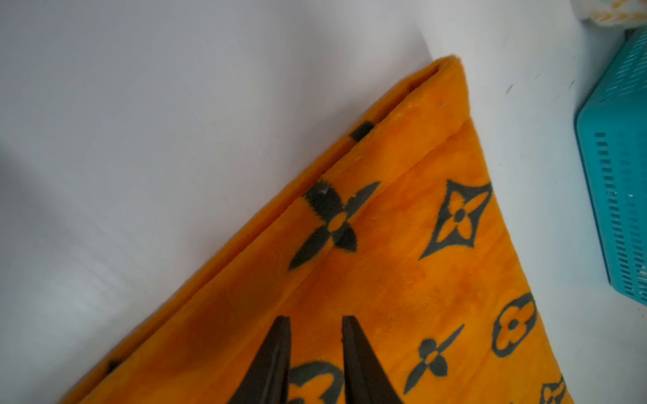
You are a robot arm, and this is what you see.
(1) Tell me the distance between the camera and the spot at <152, 309>. Answer in a sentence.
Solution: The range from the camera to the spot at <152, 309> is 0.10 m.
(2) Checking: how far is the plush fabric seen at <402, 280> from my camera right now? Answer in a sentence.
Solution: The plush fabric seen at <402, 280> appears at a camera distance of 0.14 m.
(3) Tell me if the spot at <400, 29> is nearer to the camera than 0.083 m.
Solution: No.
